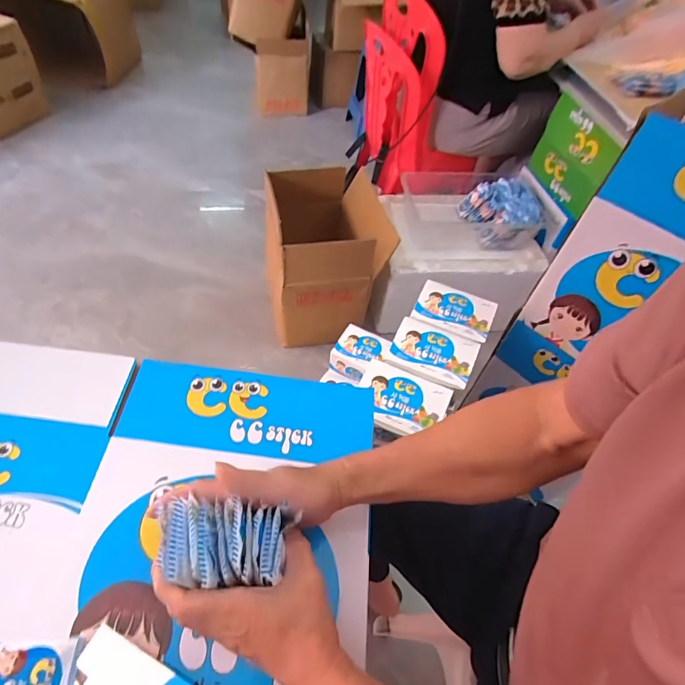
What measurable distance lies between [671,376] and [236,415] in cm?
39.1

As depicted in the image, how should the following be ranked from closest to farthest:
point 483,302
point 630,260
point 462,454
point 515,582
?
point 462,454, point 515,582, point 630,260, point 483,302

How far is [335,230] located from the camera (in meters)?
1.524

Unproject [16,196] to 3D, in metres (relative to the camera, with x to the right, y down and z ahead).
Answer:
(-1.254, -0.548, 1.587)

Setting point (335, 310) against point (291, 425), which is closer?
point (291, 425)

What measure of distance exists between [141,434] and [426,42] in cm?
119.8

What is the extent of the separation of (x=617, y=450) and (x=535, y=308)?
56.7 cm

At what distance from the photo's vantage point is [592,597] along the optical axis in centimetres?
30.7

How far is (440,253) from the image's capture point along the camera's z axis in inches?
51.08

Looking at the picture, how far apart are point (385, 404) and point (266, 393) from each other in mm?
226

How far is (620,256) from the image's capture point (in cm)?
68.1

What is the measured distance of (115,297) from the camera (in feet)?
4.532

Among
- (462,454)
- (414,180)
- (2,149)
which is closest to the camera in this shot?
(462,454)

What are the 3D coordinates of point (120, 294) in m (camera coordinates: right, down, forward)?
(-0.752, -0.152, 1.388)

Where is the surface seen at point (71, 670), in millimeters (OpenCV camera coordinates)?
(-224, 272, 302)

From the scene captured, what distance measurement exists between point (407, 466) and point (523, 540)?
22.9 cm

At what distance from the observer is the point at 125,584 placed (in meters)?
0.357

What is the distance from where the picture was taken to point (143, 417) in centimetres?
46.6

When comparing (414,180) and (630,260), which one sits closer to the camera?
(630,260)

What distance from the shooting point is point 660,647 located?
8.91 inches

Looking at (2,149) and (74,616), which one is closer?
(74,616)

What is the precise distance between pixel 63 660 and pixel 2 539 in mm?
136

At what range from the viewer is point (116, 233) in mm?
1622
